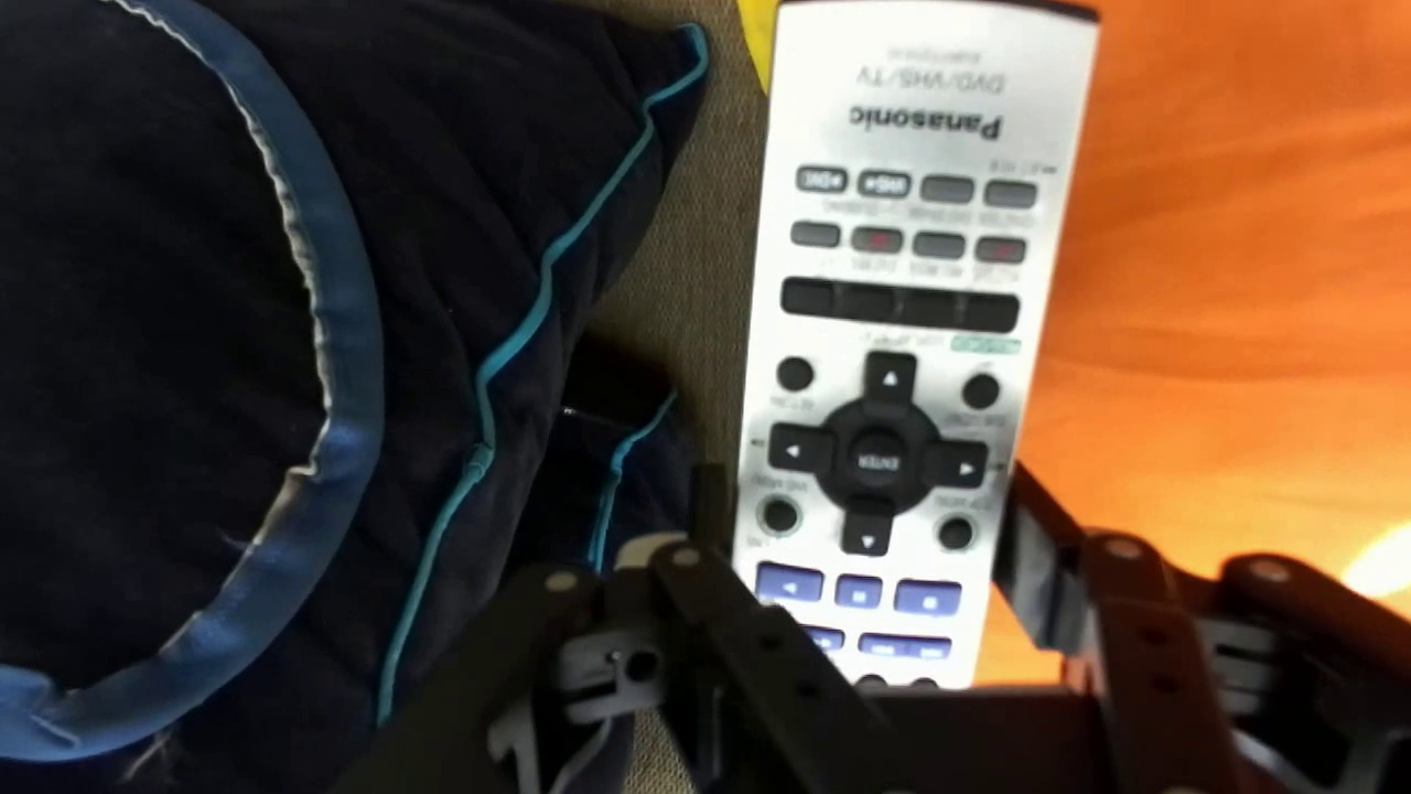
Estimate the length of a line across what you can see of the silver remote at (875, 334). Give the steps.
Actual size ~ 4.6 cm
Opposite edges: (749, 323), (1038, 349)
Size in the image = sqrt((1038 - 749)**2 + (349 - 323)**2) = 290 px
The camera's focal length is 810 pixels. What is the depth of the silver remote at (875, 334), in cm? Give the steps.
Depth = focal length * actual size / size in the image = 810 * 4.6 / 290 = 12.8 cm
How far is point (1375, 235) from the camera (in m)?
0.164
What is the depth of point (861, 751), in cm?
7.5
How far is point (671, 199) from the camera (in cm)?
38.2
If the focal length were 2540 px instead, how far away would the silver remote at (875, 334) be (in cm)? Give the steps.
Depth = focal length * actual size / size in the image = 2540 * 4.6 / 290 = 40.3 cm
